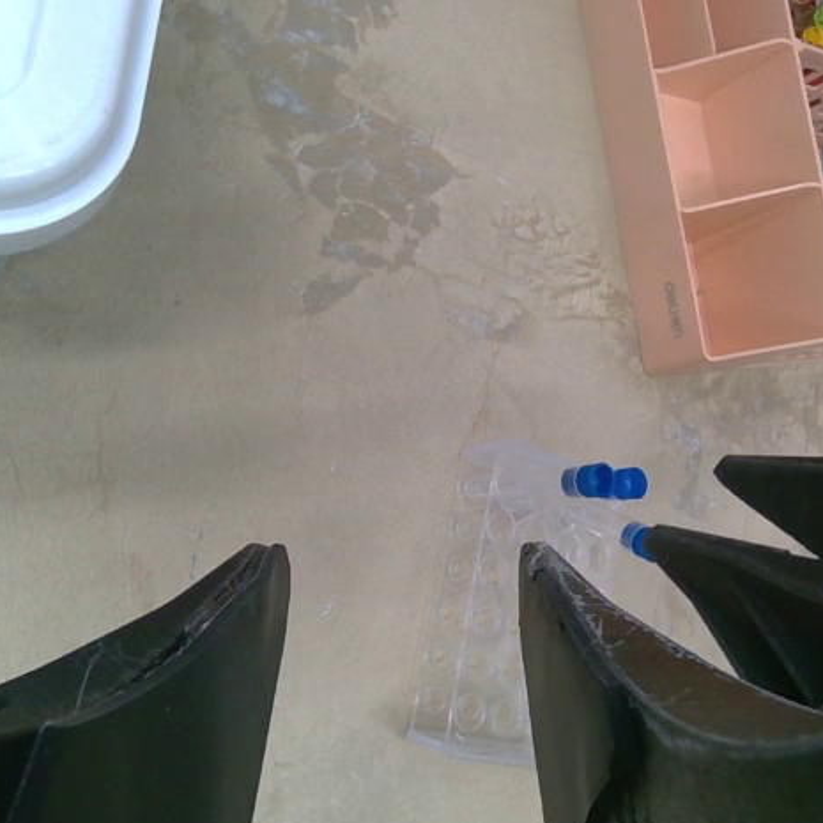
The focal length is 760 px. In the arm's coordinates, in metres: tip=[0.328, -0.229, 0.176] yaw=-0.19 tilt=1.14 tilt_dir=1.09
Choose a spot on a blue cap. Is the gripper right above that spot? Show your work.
Blue cap: pixel (630, 482)
Going straight down, the gripper lands at: (184, 581)
Error right in the image ≈ 0.143 m
Error up in the image ≈ 0.038 m
Image right, in the arm's axes = (cos(yaw), sin(yaw)) = (cos(-0.19), sin(-0.19)) = (0.982, -0.189)
Image up, in the arm's axes = (-sin(yaw), cos(yaw)) = (0.189, 0.982)
Move = error right · image right + error up · image up = 0.143 · (0.982, -0.189) + 0.038 · (0.189, 0.982) = (0.148, 0.010) m
Target = tip + move = (0.328, -0.229) + (0.148, 0.010) = (0.476, -0.219) m
Distance to move = √(0.148² + 0.010²) = 0.148 m
Lined up (within 0.02 m)? 0.148 ≥ 0.02, so no
